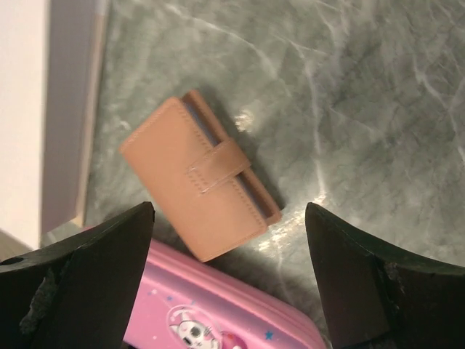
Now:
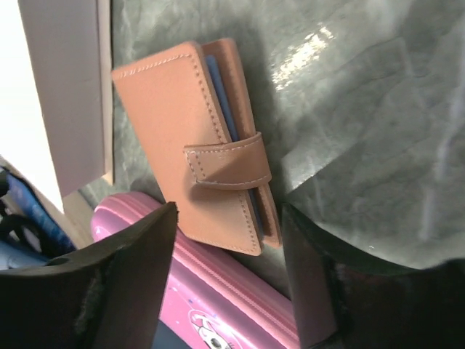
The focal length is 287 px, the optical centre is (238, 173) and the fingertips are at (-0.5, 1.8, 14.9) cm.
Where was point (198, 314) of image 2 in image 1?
[177, 310]
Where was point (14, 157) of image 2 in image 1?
out of view
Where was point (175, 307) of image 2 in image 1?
[153, 317]
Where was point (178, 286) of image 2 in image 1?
[156, 287]
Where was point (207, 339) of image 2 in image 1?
[187, 332]
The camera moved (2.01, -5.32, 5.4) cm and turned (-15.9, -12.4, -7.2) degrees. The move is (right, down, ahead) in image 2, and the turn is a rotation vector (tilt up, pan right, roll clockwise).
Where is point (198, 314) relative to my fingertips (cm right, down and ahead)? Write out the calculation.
Match in image 1: (177, 310)
Lens distortion: small
Corrected for the turn = (177, 310) rotated by (15.9, 12.4, 7.2) degrees = (232, 216)
Parallax in y = 216 - 314 = -98 px
Pixels from centre = 216 - 173 = 43 px
Depth = (focal length * move down - pixels from centre * move ahead) / parallax = (287 * (-5.32) - 43 * 5.4) / (-98) = (-1526.84 - 232.2) / (-98) = -1759.04 / (-98) = 17.9 cm
Right of the camera = (x - centre x) * depth / focal length = (198 - 238) * 17.9 / 287 = -2.5 cm
Down from the camera = (y - centre y) * depth / focal length = (314 - 173) * 17.9 / 287 = 8.8 cm
From the fingertips = (right, down, depth) - fingertips = (-2.5, 8.8, 17.9) - (-0.5, 1.8, 14.9) = (-2.0, 7.0, 3.0) cm
If I closed now, would that point be between the fingertips? no
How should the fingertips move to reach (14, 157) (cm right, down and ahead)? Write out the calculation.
Match in image 1: out of view, so can't triangulate
Depth by eye: about 21.6 cm
Right of the camera: about -17.1 cm
Down from the camera: about -1.2 cm
From the fingertips = (right, down, depth) - fingertips = (-17.1, -1.2, 21.6) - (-0.5, 1.8, 14.9) = (-16.6, -3.0, 6.7) cm
If I closed now, would that point be between the fingertips? no
